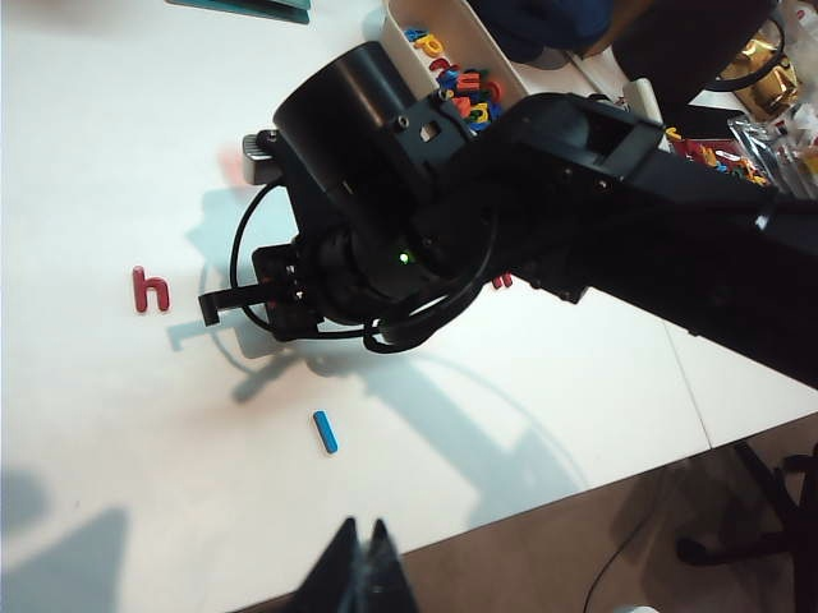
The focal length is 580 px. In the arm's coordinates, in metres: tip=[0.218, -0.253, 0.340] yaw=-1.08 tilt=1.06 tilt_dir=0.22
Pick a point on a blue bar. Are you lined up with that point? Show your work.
Blue bar: at (320, 415)
Spot straight below the gripper: (164, 593)
Gap right in the picture ≈ 0.079 m
Gap up in the picture ≈ 0.118 m
Picture right, in the arm's axes = (cos(yaw), sin(yaw)) = (cos(-1.08), sin(-1.08)) = (0.471, -0.882)
Picture up, in the arm's axes = (-sin(yaw), cos(yaw)) = (0.882, 0.471)
Move = gap right × picture right + gap up × picture up = 0.079 × (0.471, -0.882) + 0.118 × (0.882, 0.471) = (0.141, -0.014) m
Target = tip + move = (0.218, -0.253) + (0.141, -0.014) = (0.359, -0.267) m
Length of the move = √(0.141² + (-0.014)²) = 0.142 m
Lined up (within 0.02 m)? 0.142 ≥ 0.02, so no
